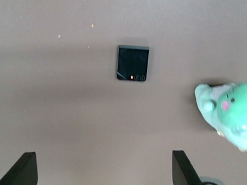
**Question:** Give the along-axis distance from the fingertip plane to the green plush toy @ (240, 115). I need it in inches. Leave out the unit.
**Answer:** 9

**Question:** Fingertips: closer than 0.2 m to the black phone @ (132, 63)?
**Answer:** Nope.

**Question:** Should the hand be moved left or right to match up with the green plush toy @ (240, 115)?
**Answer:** right

